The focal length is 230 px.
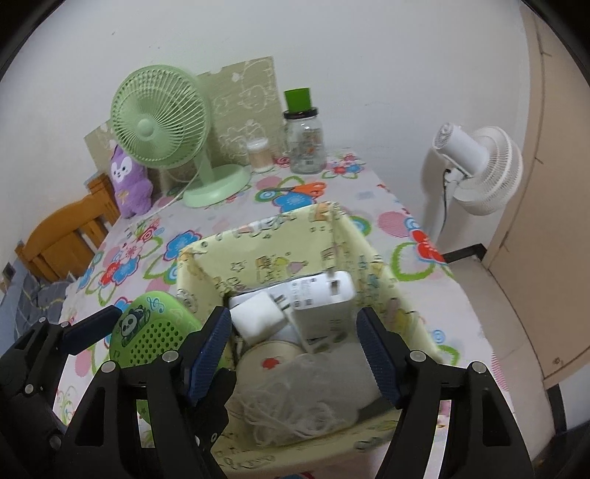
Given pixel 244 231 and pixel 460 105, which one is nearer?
pixel 244 231

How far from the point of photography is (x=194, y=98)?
10.81 inches

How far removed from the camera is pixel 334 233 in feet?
0.708

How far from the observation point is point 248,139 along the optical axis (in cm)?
53.2

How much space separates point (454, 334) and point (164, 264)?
42.5 cm

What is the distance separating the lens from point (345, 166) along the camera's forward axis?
1.555 feet

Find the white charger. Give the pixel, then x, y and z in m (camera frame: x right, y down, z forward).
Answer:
(325, 313), at (0.023, 0.045, 0.160)

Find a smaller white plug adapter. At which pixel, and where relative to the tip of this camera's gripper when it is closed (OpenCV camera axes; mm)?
(258,317), offset (-34, 25, 78)

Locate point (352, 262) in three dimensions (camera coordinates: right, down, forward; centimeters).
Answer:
(5.0, 0.9, 18.8)

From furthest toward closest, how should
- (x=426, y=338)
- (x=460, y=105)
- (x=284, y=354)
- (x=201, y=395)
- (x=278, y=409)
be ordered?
(x=460, y=105)
(x=284, y=354)
(x=278, y=409)
(x=426, y=338)
(x=201, y=395)

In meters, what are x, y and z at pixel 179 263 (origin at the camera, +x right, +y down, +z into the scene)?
(-0.100, 0.010, 0.182)

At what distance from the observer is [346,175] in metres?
0.443

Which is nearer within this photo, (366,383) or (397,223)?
(366,383)

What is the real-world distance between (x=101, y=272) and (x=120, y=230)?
0.151 meters

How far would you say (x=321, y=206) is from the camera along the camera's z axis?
208 mm

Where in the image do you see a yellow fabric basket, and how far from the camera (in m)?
[372,254], 0.157 m

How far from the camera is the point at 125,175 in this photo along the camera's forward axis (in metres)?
0.438

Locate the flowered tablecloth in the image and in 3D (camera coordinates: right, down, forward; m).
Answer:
(382, 206), at (0.149, -0.077, 0.353)

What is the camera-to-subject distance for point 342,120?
1.714ft

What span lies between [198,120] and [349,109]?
0.395 meters

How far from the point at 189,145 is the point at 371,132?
480 millimetres
